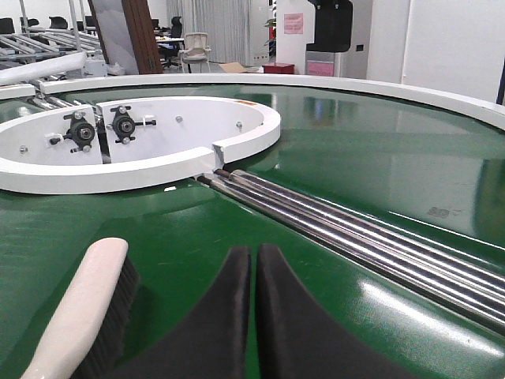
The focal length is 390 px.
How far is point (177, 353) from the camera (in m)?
0.070
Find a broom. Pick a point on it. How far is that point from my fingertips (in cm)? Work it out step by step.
Where the fingertips would meet: at (253, 273), depth ≈ 12.0 cm
Broom: at (80, 309), depth ≈ 27.8 cm
Forward = object depth - fingertip depth = 27.8 - 12.0 = 15.8 cm
Right of the fingertips ≈ -12.2 cm
Down from the fingertips ≈ 6.4 cm
Straight-line distance = √(forward² + right² + down²) = √(15.8² + (-12.2)² + 6.4²) = 21.0 cm
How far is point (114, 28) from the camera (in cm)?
212.3
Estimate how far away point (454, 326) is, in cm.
32.8
